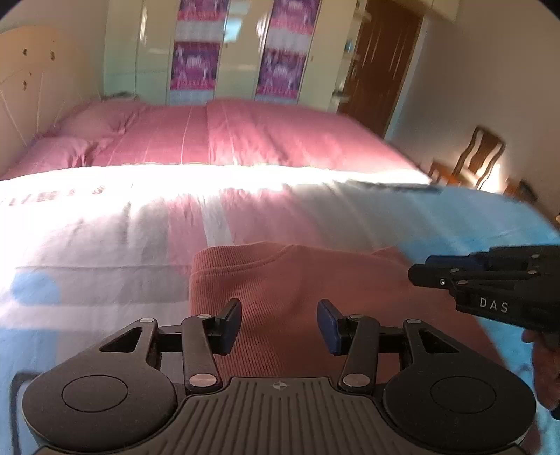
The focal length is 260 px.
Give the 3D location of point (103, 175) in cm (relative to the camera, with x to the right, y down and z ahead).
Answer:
(-25.6, -10.4, 30.7)

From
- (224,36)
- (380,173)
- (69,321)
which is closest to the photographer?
(69,321)

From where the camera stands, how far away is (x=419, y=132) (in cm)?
274.1

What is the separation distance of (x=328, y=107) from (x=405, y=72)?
1416 mm

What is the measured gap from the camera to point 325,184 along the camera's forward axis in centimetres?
39.2

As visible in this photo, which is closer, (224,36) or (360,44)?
(224,36)

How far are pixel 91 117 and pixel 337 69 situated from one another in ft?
6.90

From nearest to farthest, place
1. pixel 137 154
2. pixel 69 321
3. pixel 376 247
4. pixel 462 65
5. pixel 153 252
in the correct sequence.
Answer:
pixel 69 321 < pixel 153 252 < pixel 376 247 < pixel 137 154 < pixel 462 65

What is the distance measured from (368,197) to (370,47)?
3.00m

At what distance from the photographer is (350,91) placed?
261.2 cm

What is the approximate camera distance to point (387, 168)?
43.48 inches

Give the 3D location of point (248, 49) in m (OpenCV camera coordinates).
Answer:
(-0.267, -1.610, 1.707)

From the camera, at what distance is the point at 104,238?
21.8cm

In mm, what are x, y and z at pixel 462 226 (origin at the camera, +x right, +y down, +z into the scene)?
(320, -37, 389)

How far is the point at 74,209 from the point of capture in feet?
0.77

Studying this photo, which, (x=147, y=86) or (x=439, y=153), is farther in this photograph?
(x=439, y=153)

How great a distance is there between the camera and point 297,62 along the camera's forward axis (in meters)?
1.91

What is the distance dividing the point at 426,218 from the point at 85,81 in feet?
6.61

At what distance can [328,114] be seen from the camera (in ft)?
5.40

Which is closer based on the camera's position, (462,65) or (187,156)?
(187,156)

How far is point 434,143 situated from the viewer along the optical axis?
100.64 inches

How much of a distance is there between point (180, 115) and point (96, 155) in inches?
24.23

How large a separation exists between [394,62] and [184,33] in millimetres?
2424
